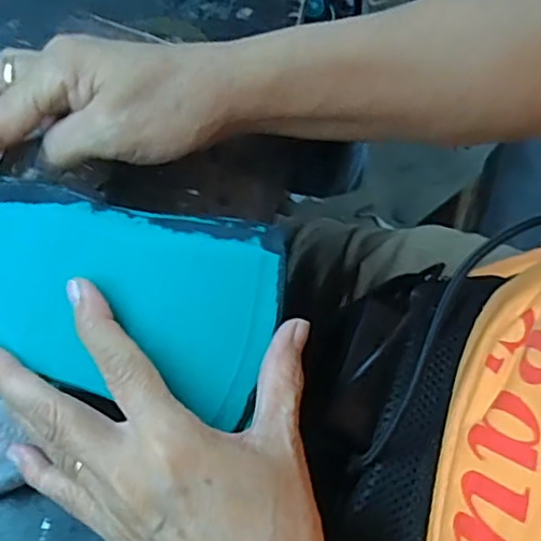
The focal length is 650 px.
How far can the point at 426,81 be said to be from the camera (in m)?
0.327

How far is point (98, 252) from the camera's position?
285 mm

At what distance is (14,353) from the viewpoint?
0.269m

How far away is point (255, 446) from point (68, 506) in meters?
0.086

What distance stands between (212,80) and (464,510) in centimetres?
20.7

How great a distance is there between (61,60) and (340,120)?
0.448 feet

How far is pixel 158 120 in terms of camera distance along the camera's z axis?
286 mm

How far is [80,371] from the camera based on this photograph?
0.267m

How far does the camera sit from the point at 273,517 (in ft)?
0.759

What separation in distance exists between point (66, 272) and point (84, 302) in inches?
0.97

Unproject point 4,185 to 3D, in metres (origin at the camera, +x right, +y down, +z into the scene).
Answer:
(-0.122, -0.038, 0.295)

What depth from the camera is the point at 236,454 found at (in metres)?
0.240

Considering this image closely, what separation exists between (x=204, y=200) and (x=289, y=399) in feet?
0.440

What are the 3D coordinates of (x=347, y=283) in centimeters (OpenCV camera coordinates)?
(6.0, 1.2, 51.4)

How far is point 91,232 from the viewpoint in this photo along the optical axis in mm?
288

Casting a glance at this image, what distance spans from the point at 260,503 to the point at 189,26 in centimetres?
30.7

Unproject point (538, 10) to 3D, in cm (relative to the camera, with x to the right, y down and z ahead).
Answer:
(12.6, -12.1, 32.9)

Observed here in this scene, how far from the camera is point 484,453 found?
0.249 meters
